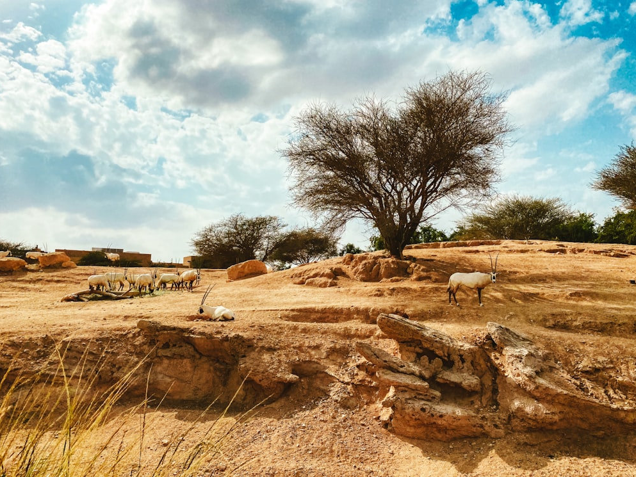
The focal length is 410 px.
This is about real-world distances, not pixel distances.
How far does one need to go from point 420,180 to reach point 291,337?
31.5 feet

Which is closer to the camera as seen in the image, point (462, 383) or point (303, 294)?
point (462, 383)

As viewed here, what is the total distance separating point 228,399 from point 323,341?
206 centimetres

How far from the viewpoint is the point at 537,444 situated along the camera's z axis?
609 cm

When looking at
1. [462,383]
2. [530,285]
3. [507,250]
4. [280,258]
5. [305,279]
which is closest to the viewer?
[462,383]

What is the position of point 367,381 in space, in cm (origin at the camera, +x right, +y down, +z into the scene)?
(85, 247, 718)

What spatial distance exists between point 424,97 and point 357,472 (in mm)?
13657

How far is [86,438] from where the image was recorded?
6.85ft

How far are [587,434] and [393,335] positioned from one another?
322 cm

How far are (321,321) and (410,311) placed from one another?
6.97ft

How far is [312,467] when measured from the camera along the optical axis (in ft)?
18.4

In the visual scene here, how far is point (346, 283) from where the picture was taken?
14.3m

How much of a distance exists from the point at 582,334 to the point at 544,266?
23.5ft

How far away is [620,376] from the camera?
22.6ft

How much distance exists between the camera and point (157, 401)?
7128 mm

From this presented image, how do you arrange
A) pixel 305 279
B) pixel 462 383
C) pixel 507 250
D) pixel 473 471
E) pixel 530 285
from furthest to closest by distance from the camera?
pixel 507 250 → pixel 305 279 → pixel 530 285 → pixel 462 383 → pixel 473 471

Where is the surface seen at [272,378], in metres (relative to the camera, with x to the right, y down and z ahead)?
(-0.78, 2.42, 7.15)

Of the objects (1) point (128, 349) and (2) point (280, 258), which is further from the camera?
(2) point (280, 258)

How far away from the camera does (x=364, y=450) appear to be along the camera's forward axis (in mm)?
6053

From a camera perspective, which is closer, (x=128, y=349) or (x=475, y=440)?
(x=475, y=440)

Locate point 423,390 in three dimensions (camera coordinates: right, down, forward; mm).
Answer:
(1699, 2450, 6656)

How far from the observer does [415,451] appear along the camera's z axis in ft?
20.0

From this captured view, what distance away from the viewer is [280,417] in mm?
6634
